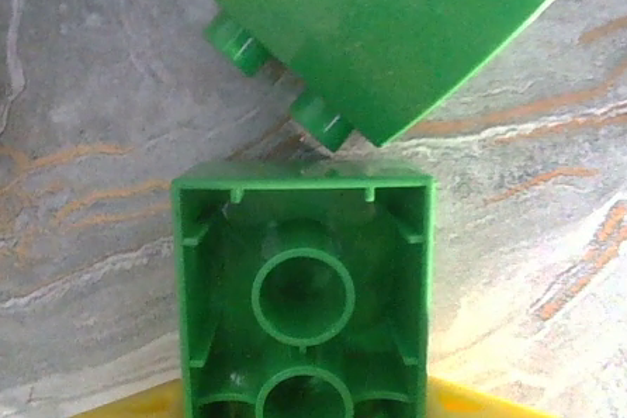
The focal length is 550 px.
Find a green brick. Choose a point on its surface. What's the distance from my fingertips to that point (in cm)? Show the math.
Where the fingertips would meet: pixel (301, 409), depth ≈ 9.3 cm
Green brick: pixel (322, 406), depth ≈ 8.1 cm
Forward = object depth − fingertip depth = 8.1 − 9.3 = -1.2 cm
Right of the fingertips ≈ 0.3 cm
Down from the fingertips ≈ -0.5 cm
Straight-line distance = √(forward² + right² + down²) = √((-1.2)² + 0.3² + (-0.5)²) = 1.3 cm
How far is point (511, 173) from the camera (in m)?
0.088
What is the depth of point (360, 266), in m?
0.083
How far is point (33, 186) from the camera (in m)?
0.089
